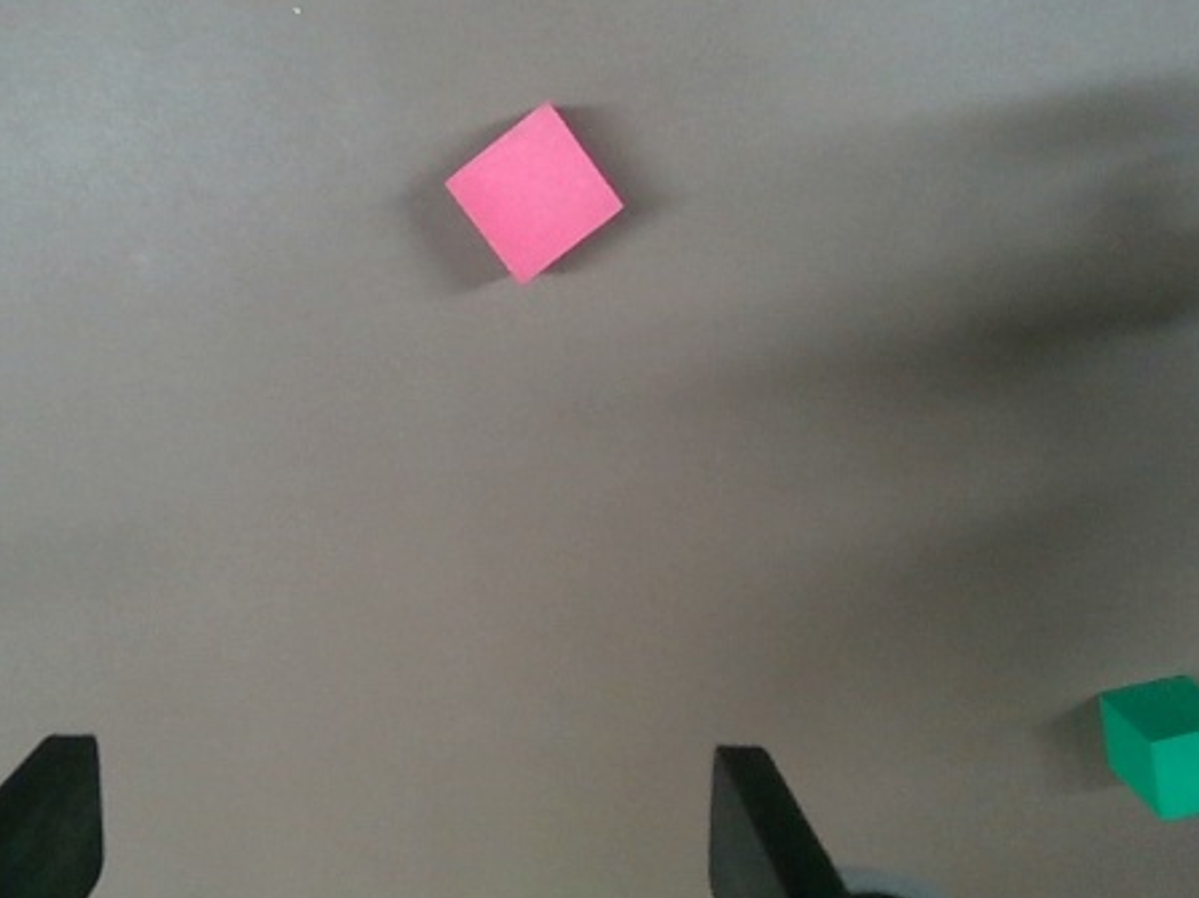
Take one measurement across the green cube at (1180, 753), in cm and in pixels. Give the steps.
Physical size: about 7.0 cm
Endpoints: (1166, 678), (1192, 812)
Apparent size = sqrt((1192 - 1166)^2 + (812 - 678)^2) = 136 px
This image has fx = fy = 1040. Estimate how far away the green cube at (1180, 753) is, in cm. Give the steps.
Distance from the camera = focal length * physical size / apparent size = 1040 * 7.0 / 136 = 53.5 cm
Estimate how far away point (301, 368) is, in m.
0.557
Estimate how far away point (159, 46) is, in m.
0.520
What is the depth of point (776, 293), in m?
0.539
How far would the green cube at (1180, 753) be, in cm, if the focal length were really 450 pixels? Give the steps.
Distance from the camera = focal length * physical size / apparent size = 450 * 7.0 / 136 = 23.2 cm
